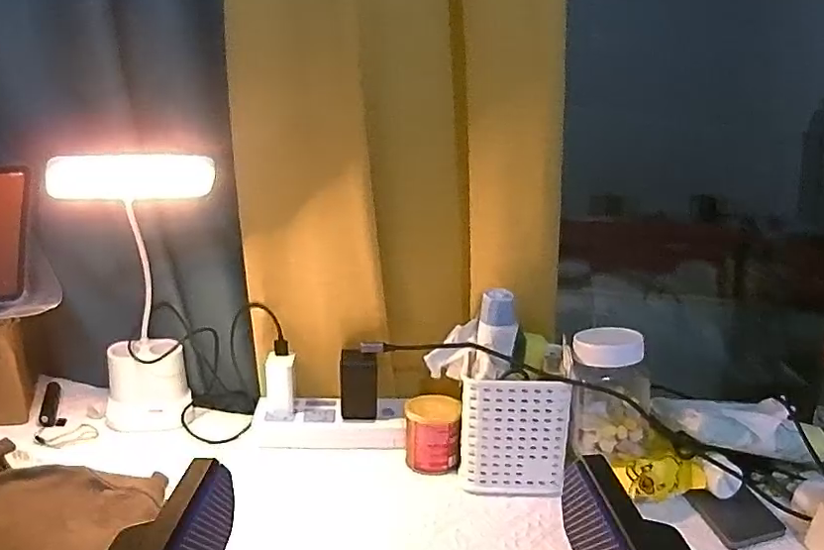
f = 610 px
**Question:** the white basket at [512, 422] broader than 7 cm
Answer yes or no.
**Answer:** yes

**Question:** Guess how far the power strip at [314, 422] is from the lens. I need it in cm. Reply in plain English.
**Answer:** Measured from the camera, the power strip at [314, 422] is 61.2 cm away.

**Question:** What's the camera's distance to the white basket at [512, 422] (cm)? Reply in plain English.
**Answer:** The white basket at [512, 422] sits 51.0 cm from the camera.

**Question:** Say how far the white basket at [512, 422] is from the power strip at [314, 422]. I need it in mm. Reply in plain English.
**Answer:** The power strip at [314, 422] lies at a distance from the white basket at [512, 422] of about 210 mm.

